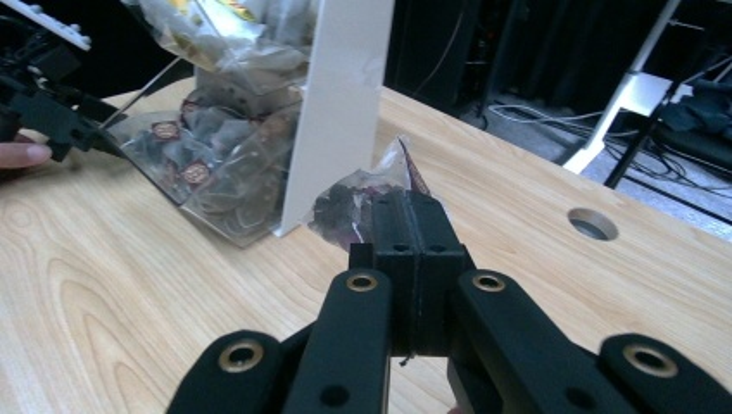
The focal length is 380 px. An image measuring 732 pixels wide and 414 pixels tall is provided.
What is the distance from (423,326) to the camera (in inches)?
3.30

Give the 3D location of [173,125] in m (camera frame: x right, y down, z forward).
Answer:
(-0.158, -0.067, 0.309)

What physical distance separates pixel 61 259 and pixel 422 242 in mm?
326

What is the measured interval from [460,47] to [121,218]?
59.18 inches

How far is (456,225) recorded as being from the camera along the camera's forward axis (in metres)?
0.364

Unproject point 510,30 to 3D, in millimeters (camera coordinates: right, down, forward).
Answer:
(535, -653, 1380)

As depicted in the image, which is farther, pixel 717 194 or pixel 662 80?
pixel 717 194

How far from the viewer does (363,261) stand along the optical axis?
9.5 cm

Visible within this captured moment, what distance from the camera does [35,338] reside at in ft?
0.794

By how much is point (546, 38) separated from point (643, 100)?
2.033 ft

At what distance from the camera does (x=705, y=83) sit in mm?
1013

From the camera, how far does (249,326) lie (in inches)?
10.36

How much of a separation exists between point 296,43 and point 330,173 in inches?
4.78

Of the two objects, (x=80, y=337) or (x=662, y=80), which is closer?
(x=80, y=337)

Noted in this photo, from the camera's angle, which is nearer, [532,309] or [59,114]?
[532,309]

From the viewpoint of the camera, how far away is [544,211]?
0.395 meters

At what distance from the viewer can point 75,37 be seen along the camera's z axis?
0.329m
